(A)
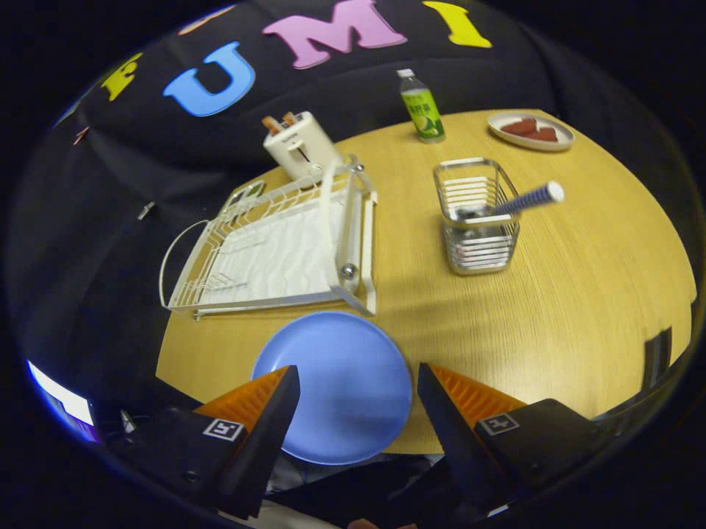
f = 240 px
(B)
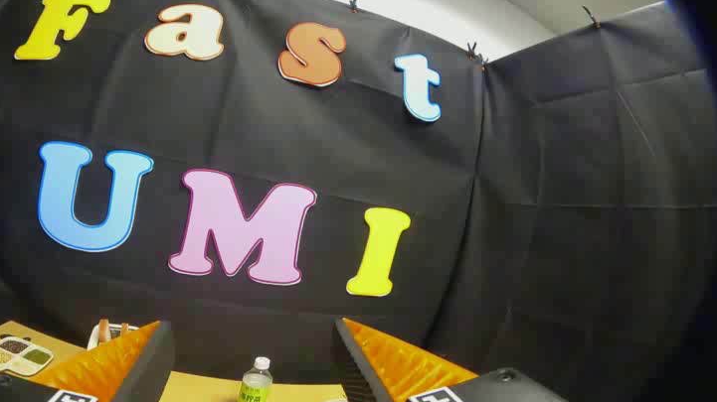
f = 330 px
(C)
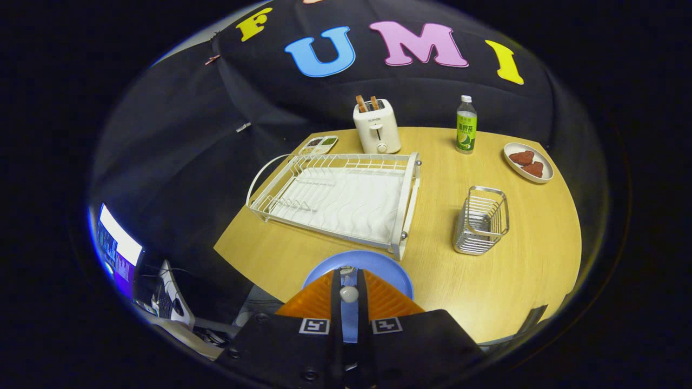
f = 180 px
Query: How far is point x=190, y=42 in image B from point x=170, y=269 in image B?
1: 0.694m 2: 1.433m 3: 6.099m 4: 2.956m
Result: 1
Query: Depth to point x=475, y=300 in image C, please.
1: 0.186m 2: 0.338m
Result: 1
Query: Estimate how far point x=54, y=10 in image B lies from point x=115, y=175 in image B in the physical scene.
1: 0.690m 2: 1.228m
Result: 1
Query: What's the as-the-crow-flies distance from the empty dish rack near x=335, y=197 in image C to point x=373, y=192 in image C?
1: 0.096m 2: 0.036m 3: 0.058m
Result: 1
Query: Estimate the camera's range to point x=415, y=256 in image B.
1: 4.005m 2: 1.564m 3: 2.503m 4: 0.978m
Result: 4
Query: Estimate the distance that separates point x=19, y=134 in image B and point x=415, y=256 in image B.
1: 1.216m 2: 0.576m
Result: 1
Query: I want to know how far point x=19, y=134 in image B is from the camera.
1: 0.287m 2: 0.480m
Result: 2
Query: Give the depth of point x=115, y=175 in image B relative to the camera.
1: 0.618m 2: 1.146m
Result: 1
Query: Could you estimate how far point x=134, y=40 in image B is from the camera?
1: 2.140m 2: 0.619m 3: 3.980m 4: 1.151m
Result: 2
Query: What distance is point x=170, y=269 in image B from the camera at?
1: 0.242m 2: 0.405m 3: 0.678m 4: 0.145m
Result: 3
